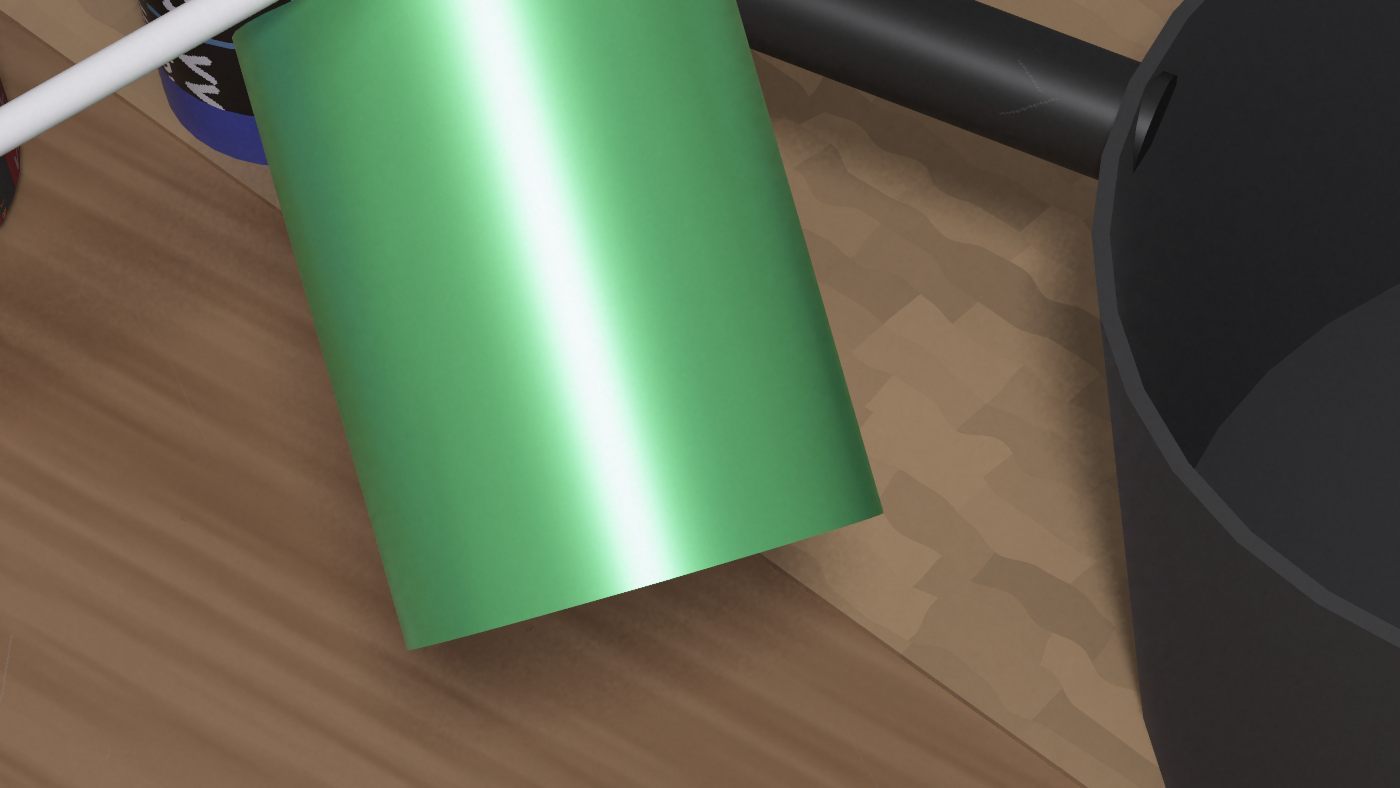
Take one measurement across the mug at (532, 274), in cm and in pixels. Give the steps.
Actual size ≈ 7.1 cm
Opposite edges: (317, 336), (793, 200)
Size in pixels = √((793 - 317)² + (336 - 200)²) = 495 px
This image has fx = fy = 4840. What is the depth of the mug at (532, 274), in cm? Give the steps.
Distance from the camera = focal length × actual size / size in pixels = 4840 × 7.1 / 495 = 69.4 cm
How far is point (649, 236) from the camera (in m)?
0.670
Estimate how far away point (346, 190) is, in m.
0.677
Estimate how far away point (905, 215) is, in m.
0.963
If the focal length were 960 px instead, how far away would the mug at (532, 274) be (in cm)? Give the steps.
Distance from the camera = focal length × actual size / size in pixels = 960 × 7.1 / 495 = 13.8 cm
